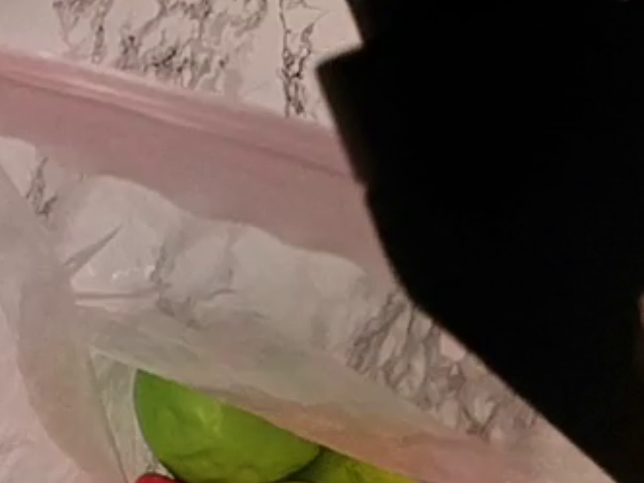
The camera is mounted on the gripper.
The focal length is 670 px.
what is distance of pixel column 12, row 454 to the camera
Use m. A rough figure will do. Number only.

0.32

Between pixel column 26, row 375 and pixel column 88, row 28, which is nearer the lens?

pixel column 26, row 375

Pixel column 0, row 452: less than 0.2 m from camera? Return a boolean.

False

How far away from the viewer does pixel column 551, row 257 sit (m)? A rough figure will do. Number only.

0.04

How far does pixel column 26, row 375 sit from pixel column 0, row 452 (m)? A rough figure will do. Number only.

0.05

Can you tell how far pixel column 80, row 462 is from the camera (m)? A rough figure will do. Number only.

0.33

Please report the distance between the lens and pixel column 64, row 227. Use m. A rough figure will do. Number only.

0.35

